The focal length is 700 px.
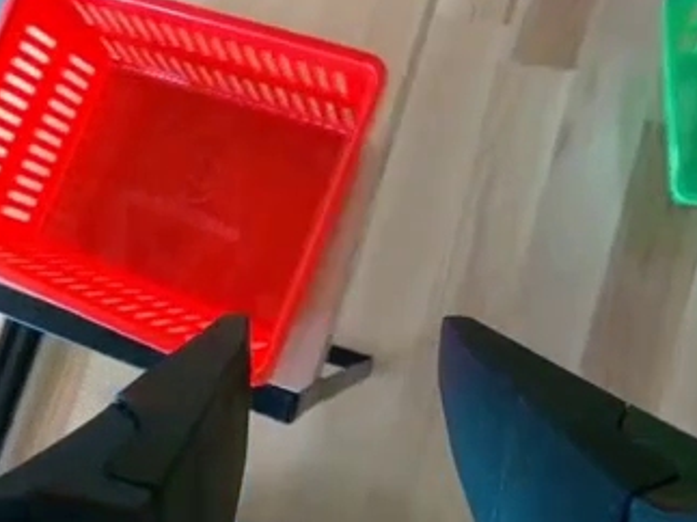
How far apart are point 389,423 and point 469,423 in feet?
1.047

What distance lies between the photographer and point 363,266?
42.4 centimetres

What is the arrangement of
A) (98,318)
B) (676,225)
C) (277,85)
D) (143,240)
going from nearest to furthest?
(98,318) → (277,85) → (143,240) → (676,225)

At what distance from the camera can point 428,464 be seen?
15.73 inches

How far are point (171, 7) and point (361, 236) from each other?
112 millimetres

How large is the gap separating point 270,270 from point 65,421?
23.9 centimetres

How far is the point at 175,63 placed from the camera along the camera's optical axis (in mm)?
286

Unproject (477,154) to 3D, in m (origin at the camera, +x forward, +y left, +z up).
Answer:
(0.424, -0.077, 0.064)

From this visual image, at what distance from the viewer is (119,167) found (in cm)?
29.6

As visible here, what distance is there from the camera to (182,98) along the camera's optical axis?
298mm

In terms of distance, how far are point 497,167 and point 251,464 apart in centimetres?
22.9

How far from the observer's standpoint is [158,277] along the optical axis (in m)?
0.287

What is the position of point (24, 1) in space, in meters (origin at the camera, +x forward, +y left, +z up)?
(0.260, 0.127, 0.102)

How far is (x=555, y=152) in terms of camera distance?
41.7 centimetres

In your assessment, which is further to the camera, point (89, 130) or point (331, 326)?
point (89, 130)

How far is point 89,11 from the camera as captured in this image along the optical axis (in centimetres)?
26.8

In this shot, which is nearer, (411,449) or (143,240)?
(143,240)

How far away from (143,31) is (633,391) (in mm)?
308

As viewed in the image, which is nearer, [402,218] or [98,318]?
[98,318]

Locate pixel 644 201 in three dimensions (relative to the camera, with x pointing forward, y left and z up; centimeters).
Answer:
(40.5, -16.5, 3.4)

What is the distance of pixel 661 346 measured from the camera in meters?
0.391

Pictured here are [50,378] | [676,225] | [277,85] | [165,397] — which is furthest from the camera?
[50,378]

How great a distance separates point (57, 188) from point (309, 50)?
0.453 ft
